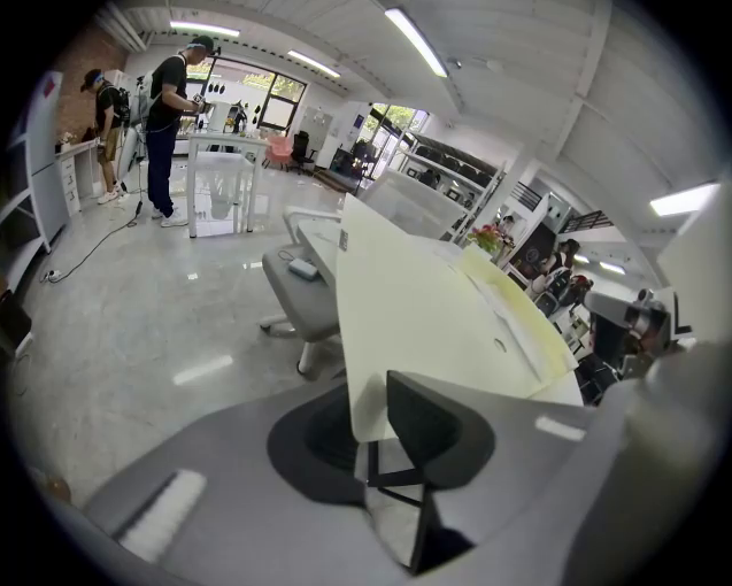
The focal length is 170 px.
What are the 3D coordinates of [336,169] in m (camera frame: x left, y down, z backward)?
(1.026, -4.149, -4.983)

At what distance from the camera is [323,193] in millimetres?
3358

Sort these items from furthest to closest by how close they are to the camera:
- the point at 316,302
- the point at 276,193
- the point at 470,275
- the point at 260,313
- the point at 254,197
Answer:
1. the point at 276,193
2. the point at 254,197
3. the point at 260,313
4. the point at 316,302
5. the point at 470,275

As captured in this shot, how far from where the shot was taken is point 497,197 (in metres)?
2.256

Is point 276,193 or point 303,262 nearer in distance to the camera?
point 303,262

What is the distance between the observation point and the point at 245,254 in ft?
4.003

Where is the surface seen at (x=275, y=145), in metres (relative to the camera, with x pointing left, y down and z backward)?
(2.193, -3.510, -3.053)

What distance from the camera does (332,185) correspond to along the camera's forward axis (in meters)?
3.991

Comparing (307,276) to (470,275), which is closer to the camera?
(470,275)

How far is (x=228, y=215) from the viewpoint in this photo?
57.59 inches

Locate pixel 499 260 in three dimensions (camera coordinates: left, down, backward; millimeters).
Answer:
(-3425, -835, -3700)

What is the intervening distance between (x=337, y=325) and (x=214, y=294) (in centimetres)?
94.3

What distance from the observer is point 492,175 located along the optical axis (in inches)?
83.60

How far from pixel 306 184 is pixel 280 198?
1394 mm

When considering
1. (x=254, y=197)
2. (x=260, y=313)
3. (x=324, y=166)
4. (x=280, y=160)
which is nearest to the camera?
(x=260, y=313)

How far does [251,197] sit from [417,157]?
288.1cm

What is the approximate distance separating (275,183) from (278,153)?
1.197m

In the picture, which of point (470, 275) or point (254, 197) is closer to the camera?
point (470, 275)

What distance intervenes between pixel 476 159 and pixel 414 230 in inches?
110.27

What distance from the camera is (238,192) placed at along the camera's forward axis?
1.544 metres

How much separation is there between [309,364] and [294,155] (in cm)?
528.5

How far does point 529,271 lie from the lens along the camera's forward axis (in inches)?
75.74

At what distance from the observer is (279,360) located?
829 mm
